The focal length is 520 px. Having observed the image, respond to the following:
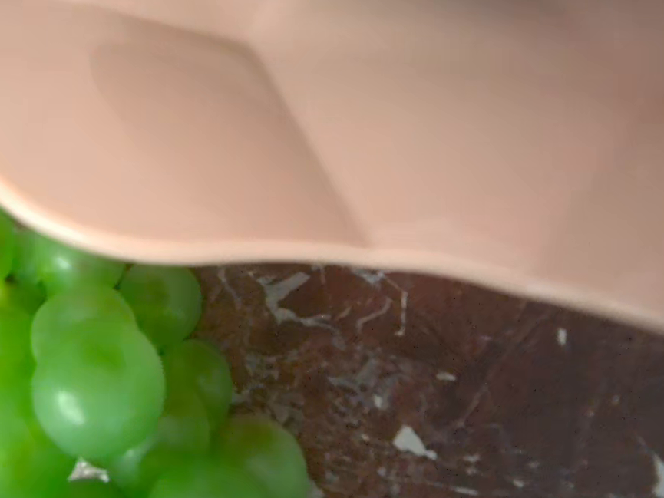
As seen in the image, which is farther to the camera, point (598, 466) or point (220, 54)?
point (598, 466)

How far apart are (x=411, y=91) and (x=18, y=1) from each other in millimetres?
64

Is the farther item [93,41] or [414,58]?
[414,58]

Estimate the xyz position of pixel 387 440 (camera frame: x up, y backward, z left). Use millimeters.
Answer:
(-39, -121, -10)

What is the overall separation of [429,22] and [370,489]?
0.296 feet

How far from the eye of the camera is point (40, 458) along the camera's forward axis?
76 millimetres

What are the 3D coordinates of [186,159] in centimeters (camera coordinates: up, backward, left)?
(1.0, -6.1, 1.8)

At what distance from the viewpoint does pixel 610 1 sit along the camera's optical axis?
11.0 cm

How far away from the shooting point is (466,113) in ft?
0.294

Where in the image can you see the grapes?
(97,384)

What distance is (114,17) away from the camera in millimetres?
77

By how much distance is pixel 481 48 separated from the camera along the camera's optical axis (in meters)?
0.103

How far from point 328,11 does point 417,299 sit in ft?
0.194

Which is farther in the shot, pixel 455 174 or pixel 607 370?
pixel 607 370

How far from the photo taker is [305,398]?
120 millimetres

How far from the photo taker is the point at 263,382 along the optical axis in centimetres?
11.9

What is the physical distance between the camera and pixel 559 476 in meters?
0.124
